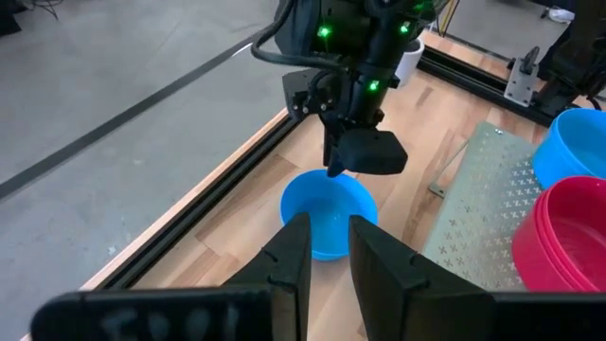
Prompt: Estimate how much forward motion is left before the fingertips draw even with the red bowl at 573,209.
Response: The red bowl at 573,209 is 13.9 cm ahead.

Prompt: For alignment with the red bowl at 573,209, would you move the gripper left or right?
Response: Pretty sure it's right.

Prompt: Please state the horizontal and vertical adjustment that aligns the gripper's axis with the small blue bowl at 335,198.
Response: It's 2.9 cm right and 11.6 cm down.

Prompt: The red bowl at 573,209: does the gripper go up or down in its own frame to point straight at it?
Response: Go down.

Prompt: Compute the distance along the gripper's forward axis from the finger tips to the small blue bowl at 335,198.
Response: About 27.8 cm along the axis.

